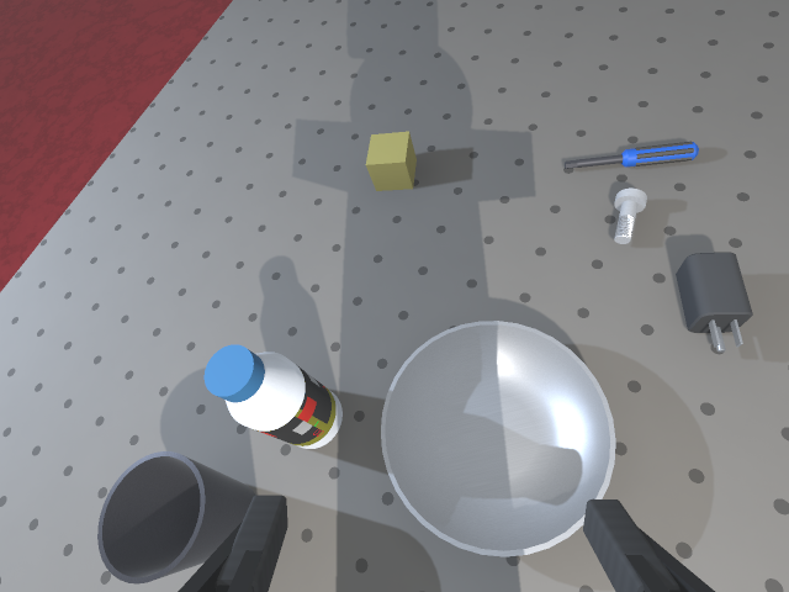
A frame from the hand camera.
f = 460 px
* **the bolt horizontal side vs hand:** right
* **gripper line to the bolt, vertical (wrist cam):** 43 mm up
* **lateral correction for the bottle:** 79 mm to the left
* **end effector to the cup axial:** 184 mm
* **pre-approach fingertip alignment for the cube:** 11 mm to the left / 84 mm up
